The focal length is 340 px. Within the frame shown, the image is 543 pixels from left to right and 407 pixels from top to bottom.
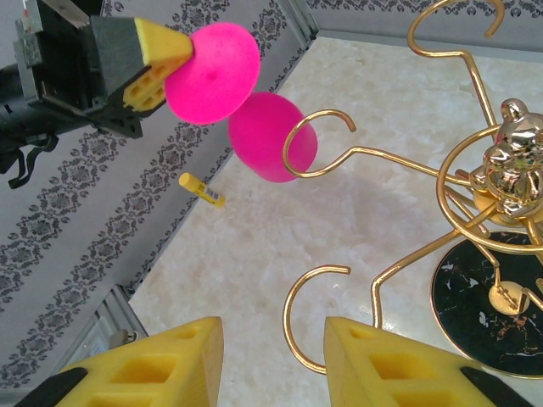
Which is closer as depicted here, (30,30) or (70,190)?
(30,30)

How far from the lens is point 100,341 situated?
0.693 m

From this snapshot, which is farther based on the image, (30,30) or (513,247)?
(30,30)

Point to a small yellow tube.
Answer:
(202, 189)

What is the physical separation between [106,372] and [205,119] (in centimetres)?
18.8

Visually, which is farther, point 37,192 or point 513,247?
point 37,192

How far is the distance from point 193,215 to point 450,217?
59.9cm

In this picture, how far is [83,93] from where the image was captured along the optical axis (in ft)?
0.764

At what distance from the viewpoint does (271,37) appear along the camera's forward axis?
0.739 m

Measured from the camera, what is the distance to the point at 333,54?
0.682m

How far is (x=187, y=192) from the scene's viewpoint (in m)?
0.770

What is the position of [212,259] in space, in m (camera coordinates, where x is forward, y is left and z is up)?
(0.625, 0.111, -0.099)

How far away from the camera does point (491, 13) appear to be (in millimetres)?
483

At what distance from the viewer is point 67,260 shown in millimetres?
652

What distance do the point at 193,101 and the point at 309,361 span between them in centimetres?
18.1

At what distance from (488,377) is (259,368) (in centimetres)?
47.9

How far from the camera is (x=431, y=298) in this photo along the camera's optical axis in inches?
15.50

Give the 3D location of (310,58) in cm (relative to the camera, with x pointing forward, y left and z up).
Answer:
(71.2, -8.4, 31.9)
